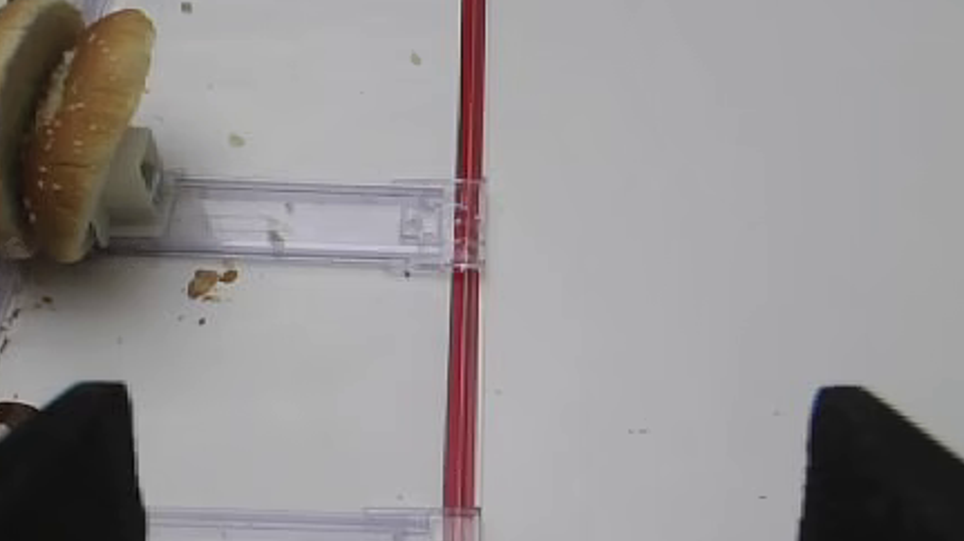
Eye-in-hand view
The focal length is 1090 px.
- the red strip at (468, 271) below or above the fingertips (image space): above
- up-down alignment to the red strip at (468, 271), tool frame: 4.2 inches down
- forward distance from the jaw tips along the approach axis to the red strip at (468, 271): 10.1 inches
